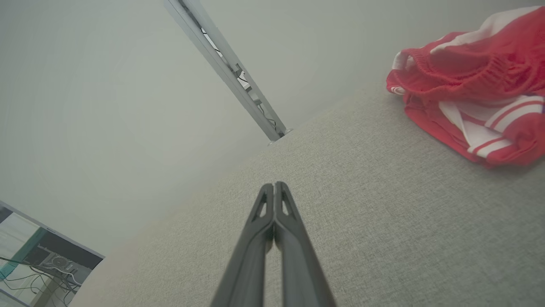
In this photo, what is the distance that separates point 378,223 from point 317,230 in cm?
5.7

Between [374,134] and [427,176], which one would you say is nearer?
[427,176]

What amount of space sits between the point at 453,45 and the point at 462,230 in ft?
0.547

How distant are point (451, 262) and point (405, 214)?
45 millimetres

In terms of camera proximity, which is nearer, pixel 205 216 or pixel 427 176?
pixel 427 176

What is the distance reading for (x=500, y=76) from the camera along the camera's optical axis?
147mm

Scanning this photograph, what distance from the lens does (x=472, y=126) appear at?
6.97 inches

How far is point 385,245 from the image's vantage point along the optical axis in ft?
0.544

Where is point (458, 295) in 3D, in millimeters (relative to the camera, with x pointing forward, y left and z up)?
(123, -116, -88)

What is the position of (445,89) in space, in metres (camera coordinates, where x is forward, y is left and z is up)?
(0.176, -0.151, 0.055)

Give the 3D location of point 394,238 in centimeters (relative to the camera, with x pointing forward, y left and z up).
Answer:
(16.6, -9.9, -6.8)

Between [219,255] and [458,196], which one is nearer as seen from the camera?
[458,196]

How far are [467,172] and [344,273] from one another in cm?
13.1

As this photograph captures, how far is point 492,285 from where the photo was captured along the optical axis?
116 millimetres

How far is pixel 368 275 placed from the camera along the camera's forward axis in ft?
0.520

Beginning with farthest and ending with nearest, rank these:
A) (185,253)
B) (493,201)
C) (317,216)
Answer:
(185,253) > (317,216) > (493,201)

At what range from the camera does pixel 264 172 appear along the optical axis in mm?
346

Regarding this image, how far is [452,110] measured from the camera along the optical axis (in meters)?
0.192

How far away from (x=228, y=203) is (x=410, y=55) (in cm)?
31.3

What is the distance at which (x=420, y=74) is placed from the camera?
207 millimetres

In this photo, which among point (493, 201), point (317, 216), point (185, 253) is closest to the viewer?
point (493, 201)

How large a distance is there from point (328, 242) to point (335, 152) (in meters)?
0.121

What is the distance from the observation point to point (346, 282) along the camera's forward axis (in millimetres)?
163
